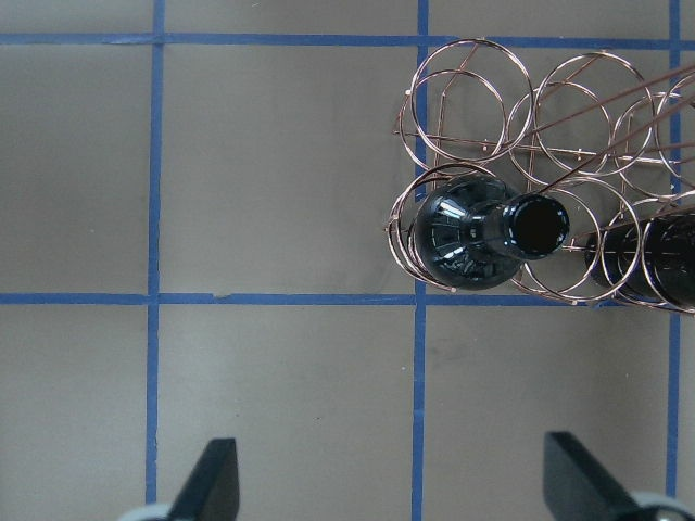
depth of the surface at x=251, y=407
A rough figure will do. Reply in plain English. From the lens, the surface at x=251, y=407 is about 46 centimeters away.
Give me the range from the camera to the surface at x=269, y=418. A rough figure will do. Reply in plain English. The estimated depth of the surface at x=269, y=418 from the camera is 46 centimeters.
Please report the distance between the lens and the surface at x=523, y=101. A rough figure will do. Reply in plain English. The surface at x=523, y=101 lies at roughly 46 centimeters from the camera.
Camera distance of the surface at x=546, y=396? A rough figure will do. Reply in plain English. Looking through the camera, the surface at x=546, y=396 is about 47 centimeters away.
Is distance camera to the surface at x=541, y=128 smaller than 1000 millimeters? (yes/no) Yes
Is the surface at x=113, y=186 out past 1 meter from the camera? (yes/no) No
